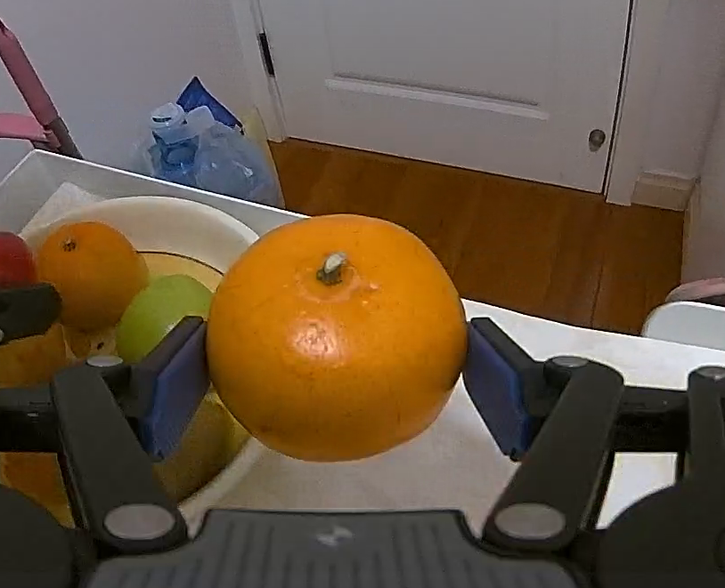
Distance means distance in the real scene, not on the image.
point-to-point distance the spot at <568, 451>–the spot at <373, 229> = 7 cm
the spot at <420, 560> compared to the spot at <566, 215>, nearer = The spot at <420, 560>
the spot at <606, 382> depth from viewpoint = 9 cm
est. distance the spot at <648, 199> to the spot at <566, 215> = 19 cm
